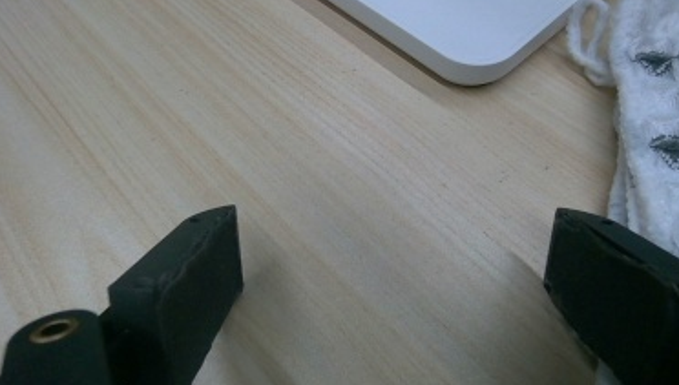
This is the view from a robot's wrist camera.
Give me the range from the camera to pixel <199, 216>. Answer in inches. It's roughly 3.3 in from the lens.
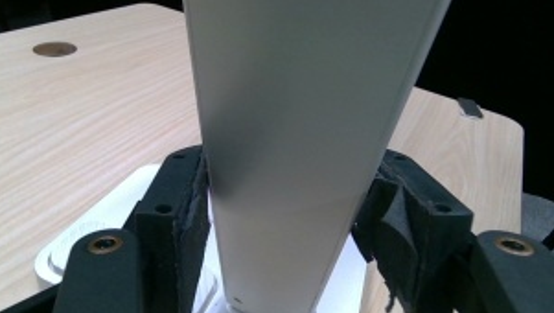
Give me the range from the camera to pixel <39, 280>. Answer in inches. It's roughly 8.3 in from the lens.
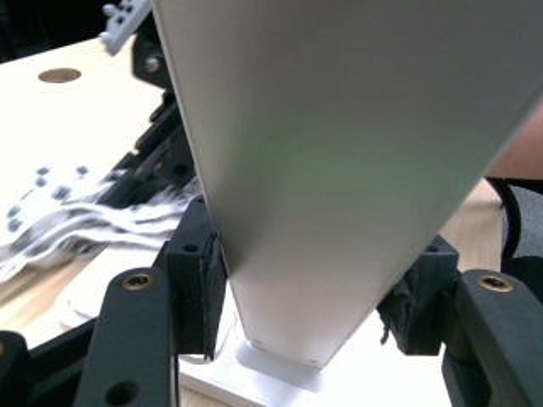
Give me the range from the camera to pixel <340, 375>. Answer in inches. It's roughly 7.5 in from the lens.
